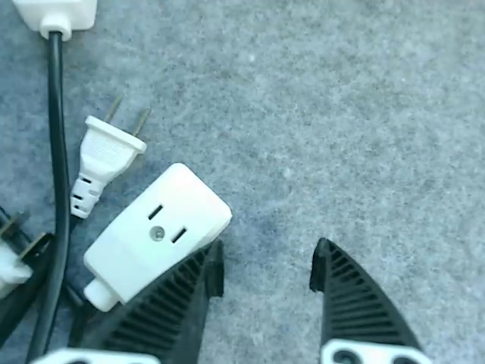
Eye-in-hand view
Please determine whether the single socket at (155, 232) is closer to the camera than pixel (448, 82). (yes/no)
yes

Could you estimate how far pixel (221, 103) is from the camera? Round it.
15 centimeters

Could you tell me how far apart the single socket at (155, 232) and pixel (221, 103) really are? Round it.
7 centimeters

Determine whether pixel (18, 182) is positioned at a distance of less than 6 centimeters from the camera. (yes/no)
no

